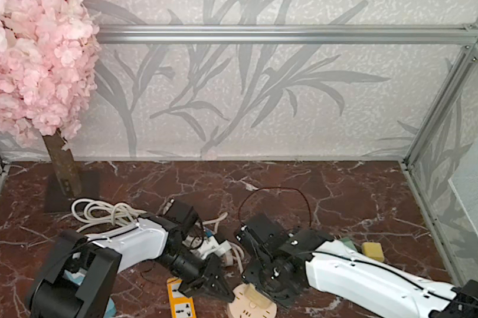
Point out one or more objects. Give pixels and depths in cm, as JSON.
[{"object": "pink cherry blossom tree", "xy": [4, 42], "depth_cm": 59.2}]
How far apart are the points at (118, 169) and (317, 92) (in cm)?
57.0
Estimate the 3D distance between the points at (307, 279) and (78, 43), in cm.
50.8
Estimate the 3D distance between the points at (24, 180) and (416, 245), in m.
1.024
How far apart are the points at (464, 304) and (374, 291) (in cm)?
9.7
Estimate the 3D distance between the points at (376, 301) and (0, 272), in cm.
81.6
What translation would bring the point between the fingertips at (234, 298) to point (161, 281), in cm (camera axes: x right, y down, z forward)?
-15.6, -1.7, 9.8
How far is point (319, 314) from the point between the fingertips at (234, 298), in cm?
20.3
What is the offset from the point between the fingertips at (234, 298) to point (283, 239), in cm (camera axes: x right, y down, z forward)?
5.8, -14.0, -18.8
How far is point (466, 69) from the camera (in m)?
1.008
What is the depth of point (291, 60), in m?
1.041
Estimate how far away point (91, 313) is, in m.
0.564
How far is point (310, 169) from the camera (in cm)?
121.4
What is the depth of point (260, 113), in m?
1.163
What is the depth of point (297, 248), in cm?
63.0
